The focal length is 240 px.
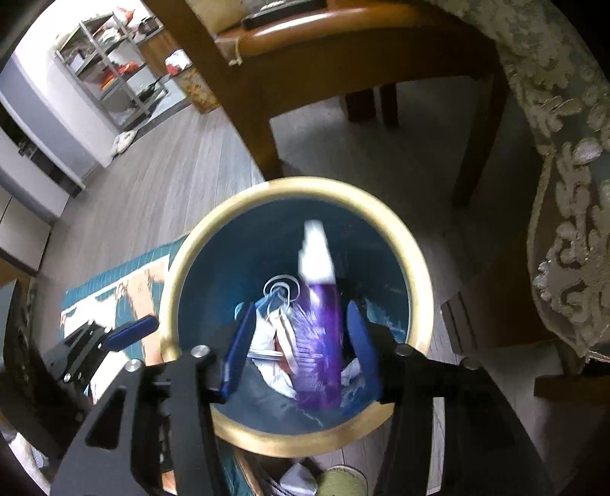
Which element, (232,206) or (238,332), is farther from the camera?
(232,206)

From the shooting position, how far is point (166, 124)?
3.803ft

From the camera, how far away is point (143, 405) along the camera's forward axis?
5.2 cm

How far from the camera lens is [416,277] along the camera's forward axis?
0.532ft

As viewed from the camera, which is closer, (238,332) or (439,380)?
(439,380)

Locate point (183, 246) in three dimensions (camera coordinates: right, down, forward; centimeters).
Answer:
(-13.4, -0.4, 24.1)

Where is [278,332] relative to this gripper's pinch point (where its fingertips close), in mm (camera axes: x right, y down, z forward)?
(-34, 77, 179)

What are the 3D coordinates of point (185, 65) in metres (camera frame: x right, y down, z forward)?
(-0.535, -0.848, 0.720)

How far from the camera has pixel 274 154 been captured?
0.240 m

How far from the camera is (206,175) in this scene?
72.7 cm

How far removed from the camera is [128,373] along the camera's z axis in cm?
5.8

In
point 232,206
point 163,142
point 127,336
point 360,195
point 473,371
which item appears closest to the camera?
point 473,371

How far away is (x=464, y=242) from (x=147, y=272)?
22.82 inches

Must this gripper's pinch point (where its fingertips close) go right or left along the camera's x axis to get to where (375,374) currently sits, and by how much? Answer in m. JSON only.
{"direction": "right", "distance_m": 0.026}

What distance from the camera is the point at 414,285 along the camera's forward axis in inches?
6.38

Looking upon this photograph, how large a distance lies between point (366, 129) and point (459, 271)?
0.483 metres

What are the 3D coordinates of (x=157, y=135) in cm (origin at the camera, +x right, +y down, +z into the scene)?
(-90.3, -71.3, 112.3)

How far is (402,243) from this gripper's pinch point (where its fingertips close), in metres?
0.102

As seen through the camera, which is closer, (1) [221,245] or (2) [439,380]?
(2) [439,380]

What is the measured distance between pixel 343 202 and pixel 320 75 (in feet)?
0.395

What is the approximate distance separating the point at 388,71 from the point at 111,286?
1.613 ft

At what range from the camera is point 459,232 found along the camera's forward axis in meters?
0.420

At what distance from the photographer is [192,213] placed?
661 millimetres

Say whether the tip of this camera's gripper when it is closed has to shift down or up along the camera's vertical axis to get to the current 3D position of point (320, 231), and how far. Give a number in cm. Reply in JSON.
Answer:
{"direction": "up", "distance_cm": 5.8}

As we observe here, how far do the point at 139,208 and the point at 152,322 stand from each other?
863 millimetres

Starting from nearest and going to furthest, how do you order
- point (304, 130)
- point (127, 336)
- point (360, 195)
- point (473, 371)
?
point (473, 371), point (127, 336), point (360, 195), point (304, 130)

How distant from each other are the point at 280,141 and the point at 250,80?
0.582m
